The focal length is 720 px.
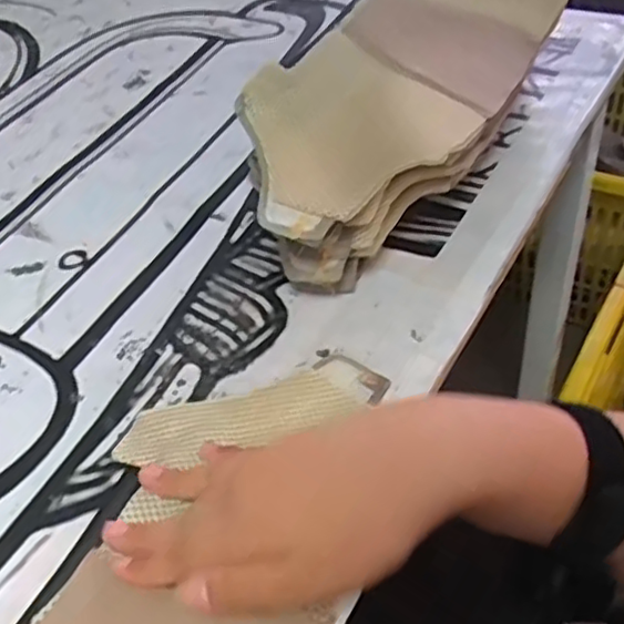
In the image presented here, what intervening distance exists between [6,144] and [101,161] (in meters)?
0.096

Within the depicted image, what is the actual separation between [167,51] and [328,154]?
0.353 meters

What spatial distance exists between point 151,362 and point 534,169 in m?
0.295

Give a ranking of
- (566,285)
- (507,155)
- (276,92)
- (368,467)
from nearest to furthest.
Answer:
(368,467) < (276,92) < (507,155) < (566,285)

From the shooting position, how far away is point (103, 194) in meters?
0.557

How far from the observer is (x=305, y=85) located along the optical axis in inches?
17.71

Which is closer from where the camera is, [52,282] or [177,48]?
[52,282]

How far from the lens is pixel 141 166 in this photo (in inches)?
22.63

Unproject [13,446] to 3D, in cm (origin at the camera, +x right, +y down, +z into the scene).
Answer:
(-16.7, 7.5, 40.1)

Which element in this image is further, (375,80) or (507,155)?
(507,155)

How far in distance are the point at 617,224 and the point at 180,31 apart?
2.462ft

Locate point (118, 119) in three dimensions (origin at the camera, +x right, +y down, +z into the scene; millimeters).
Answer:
(-173, -172, 633)

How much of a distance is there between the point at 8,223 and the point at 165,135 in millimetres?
146

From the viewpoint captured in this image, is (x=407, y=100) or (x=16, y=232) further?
(x=16, y=232)

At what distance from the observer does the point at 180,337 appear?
441 millimetres

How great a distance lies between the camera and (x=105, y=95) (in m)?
0.662

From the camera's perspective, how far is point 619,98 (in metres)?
1.281

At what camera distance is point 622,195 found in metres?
1.022

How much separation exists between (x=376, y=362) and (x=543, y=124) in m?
0.253

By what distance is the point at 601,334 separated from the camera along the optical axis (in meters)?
0.922

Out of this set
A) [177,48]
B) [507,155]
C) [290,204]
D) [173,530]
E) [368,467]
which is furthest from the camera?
[177,48]

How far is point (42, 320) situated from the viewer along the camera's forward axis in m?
0.468

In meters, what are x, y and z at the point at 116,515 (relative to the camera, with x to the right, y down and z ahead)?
(-0.093, 0.097, 0.342)
